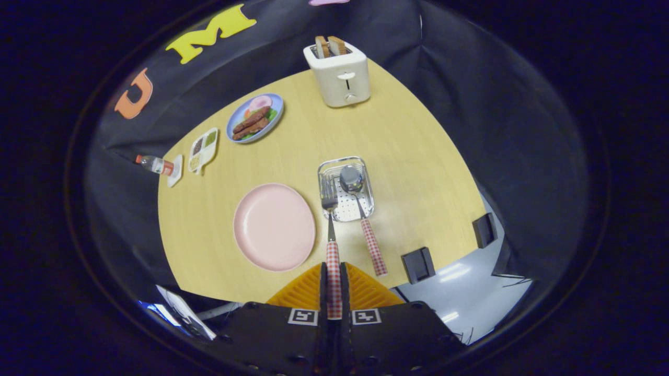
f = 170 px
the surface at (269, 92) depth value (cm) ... 44.9
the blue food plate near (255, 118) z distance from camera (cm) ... 37.6
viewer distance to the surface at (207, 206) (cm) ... 37.6
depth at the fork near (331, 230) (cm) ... 17.4
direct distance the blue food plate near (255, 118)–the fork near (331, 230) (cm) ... 40.8
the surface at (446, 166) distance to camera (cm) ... 32.5
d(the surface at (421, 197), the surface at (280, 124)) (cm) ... 40.4
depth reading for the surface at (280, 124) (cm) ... 40.3
